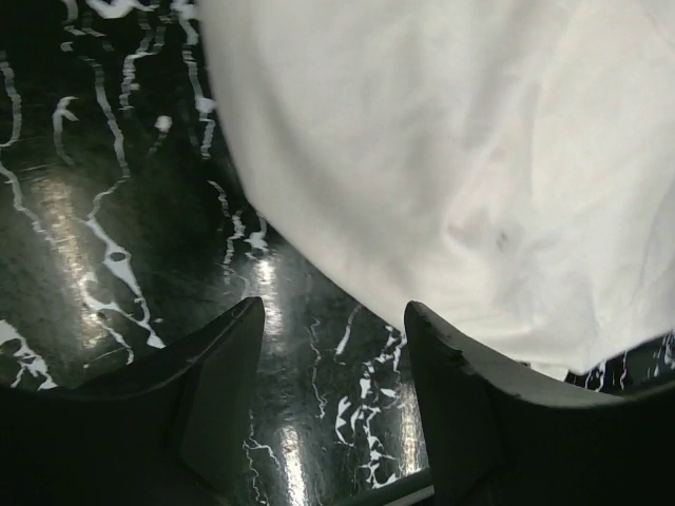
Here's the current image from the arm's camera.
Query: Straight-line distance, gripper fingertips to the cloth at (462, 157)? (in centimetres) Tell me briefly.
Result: 8.7 centimeters.
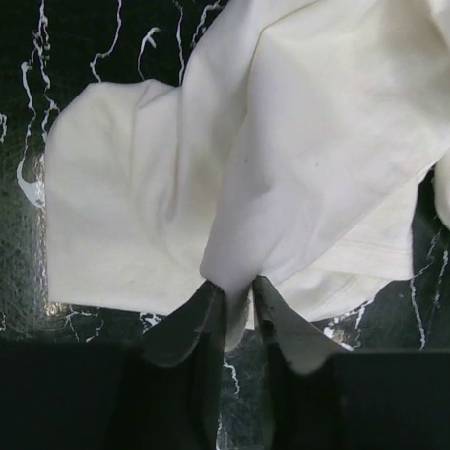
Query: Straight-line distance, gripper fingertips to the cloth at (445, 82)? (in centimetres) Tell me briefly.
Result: 17.4 centimeters.
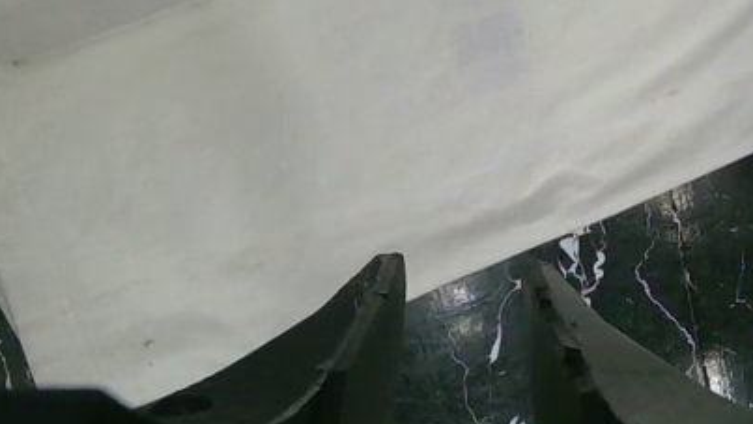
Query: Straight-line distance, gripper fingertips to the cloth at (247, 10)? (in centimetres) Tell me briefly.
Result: 15.8 centimeters.
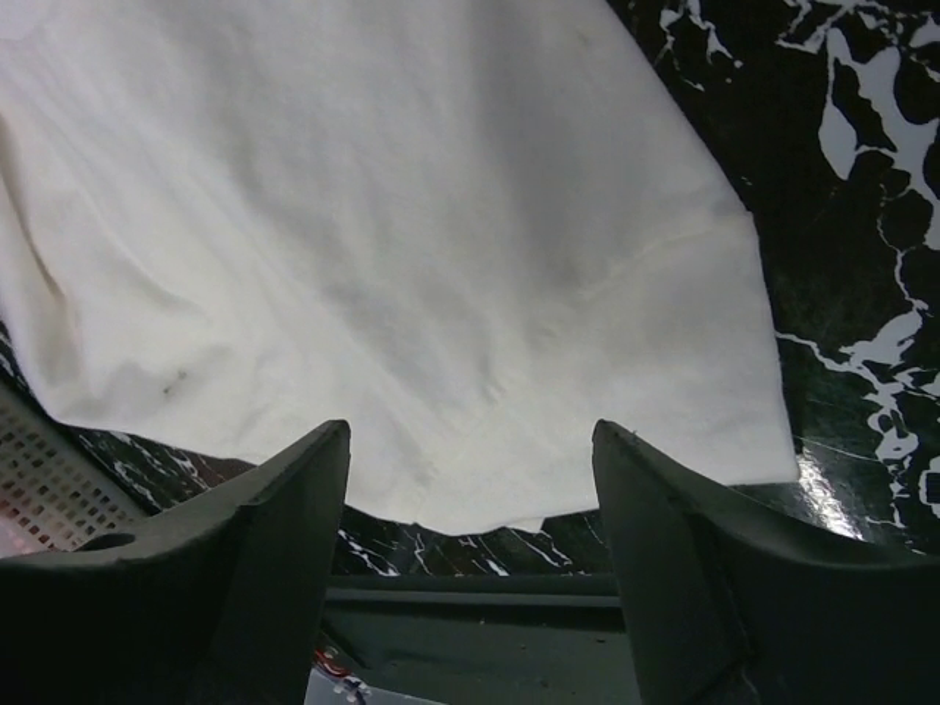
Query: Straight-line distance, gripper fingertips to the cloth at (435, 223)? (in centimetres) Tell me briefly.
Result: 5.7 centimeters.
